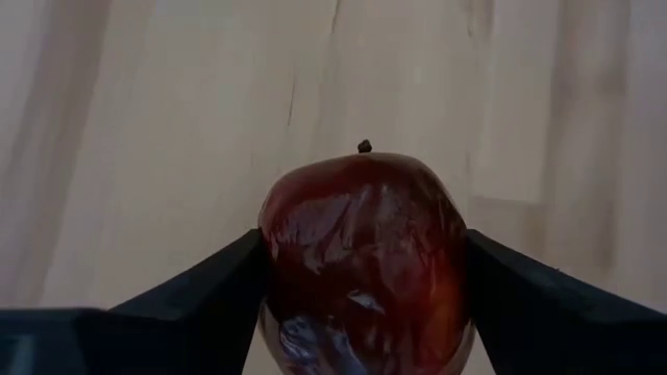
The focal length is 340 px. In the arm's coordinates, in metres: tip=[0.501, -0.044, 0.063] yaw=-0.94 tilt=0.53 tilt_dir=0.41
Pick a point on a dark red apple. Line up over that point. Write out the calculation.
Dark red apple: at (365, 260)
Where the gripper would land: (367, 249)
Gap right in the picture ≈ -0.006 m
Gap up in the picture ≈ -0.003 m
Picture right, in the arm's axes = (cos(yaw), sin(yaw)) = (cos(-0.94), sin(-0.94)) = (0.590, -0.808)
Picture up, in the arm's axes = (-sin(yaw), cos(yaw)) = (0.808, 0.590)
Move = gap right * picture right + gap up * picture up = -0.006 * (0.590, -0.808) + (-0.003) * (0.808, 0.590) = (-0.006, 0.003) m
Target = tip + move = (0.501, -0.044) + (-0.006, 0.003) = (0.495, -0.041) m
Distance to move = sqrt((-0.006)^2 + 0.003^2) = 0.007 m
Lined up already (within 0.02 m)? 0.007 < 0.02, so yes
